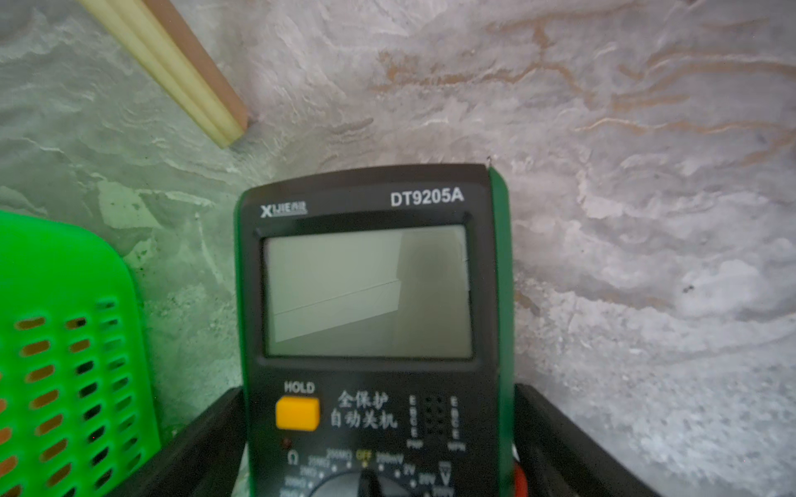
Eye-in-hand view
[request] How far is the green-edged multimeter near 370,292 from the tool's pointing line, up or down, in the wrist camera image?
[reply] Up: 39 millimetres
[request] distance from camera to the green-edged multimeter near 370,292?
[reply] 82 millimetres
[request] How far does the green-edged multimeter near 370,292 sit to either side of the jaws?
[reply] Left: 4 millimetres
